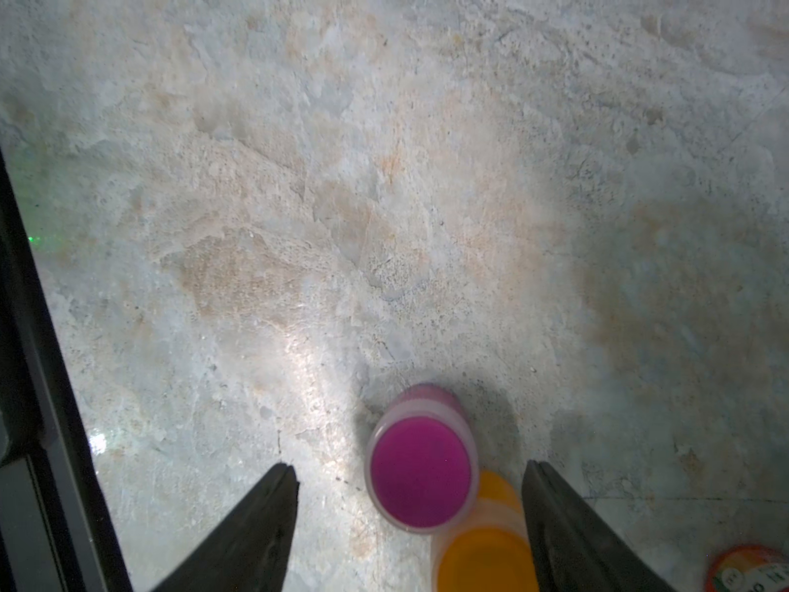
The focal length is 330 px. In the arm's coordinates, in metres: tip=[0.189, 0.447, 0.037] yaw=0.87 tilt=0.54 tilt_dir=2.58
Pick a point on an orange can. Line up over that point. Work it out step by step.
Orange can: pixel (484, 543)
Going straight down, the gripper lands at: (406, 479)
Offset right in the image ≈ 0.023 m
Offset up in the image ≈ -0.016 m
Image right, in the arm's axes = (cos(yaw), sin(yaw)) = (cos(0.87), sin(0.87)) = (0.645, 0.764)
Image up, in the arm's axes = (-sin(yaw), cos(yaw)) = (-0.764, 0.645)
Move = offset right * image right + offset up * image up = 0.023 * (0.645, 0.764) + (-0.016) * (-0.764, 0.645) = (0.027, 0.007) m
Goal = tip + move = (0.189, 0.447) + (0.027, 0.007) = (0.216, 0.454) m
Length of the move = sqrt(0.027^2 + 0.007^2) = 0.028 m
Lined up to begin with (within 0.02 m)? 0.028 >= 0.02, so no
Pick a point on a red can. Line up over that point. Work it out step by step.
Red can: pixel (762, 568)
Going straight down, the gripper lands at: (406, 479)
Offset right in the image ≈ 0.113 m
Offset up in the image ≈ -0.030 m
Image right, in the arm's axes = (cos(yaw), sin(yaw)) = (cos(0.87), sin(0.87)) = (0.645, 0.764)
Image up, in the arm's axes = (-sin(yaw), cos(yaw)) = (-0.764, 0.645)
Move = offset right * image right + offset up * image up = 0.113 * (0.645, 0.764) + (-0.030) * (-0.764, 0.645) = (0.096, 0.067) m
Goal = tip + move = (0.189, 0.447) + (0.096, 0.067) = (0.285, 0.514) m
Length of the move = sqrt(0.096^2 + 0.067^2) = 0.117 m
Lined up to begin with (within 0.02 m)? 0.117 >= 0.02, so no
